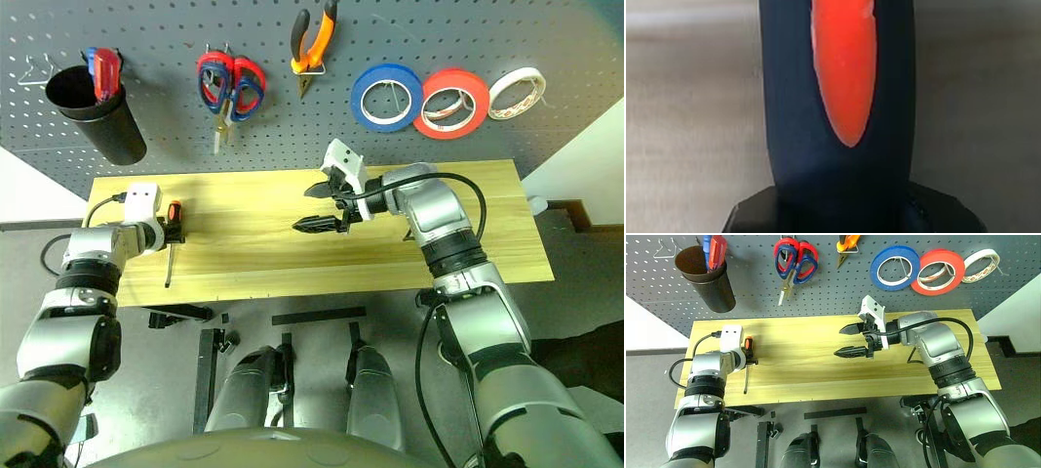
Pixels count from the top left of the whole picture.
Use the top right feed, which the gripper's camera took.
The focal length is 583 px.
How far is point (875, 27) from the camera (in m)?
0.085
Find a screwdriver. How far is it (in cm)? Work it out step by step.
Pixel: (834, 76)
Endpoints: (772, 171), (908, 164)
Size in the image = √((908 − 772)² + (171 − 164)²) = 136 px
Actual size ≈ 2.1 cm
Distance = focal length × actual size ÷ size in the image = 583 × 2.1 ÷ 136 = 9.0 cm
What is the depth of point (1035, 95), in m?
0.107
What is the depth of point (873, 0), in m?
0.085
